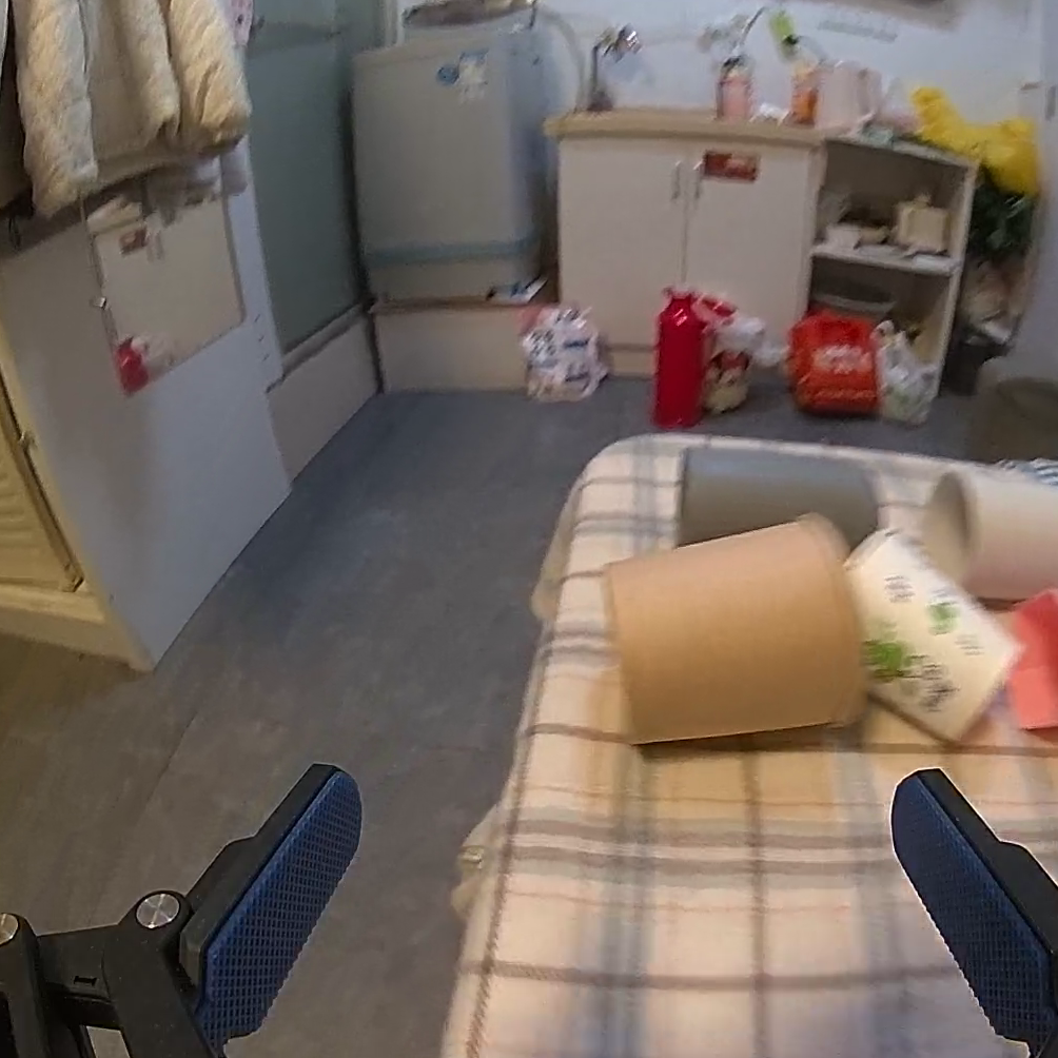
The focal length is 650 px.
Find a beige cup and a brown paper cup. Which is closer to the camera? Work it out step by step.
Beige cup: at (1007, 535), depth ≈ 29.6 cm
Brown paper cup: at (732, 634), depth ≈ 22.5 cm
Depths: 22.5 < 29.6
Closer: brown paper cup
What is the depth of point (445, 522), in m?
1.32
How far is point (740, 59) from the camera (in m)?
1.52
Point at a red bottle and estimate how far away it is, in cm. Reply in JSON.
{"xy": [680, 345], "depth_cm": 151.1}
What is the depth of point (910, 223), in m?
1.63
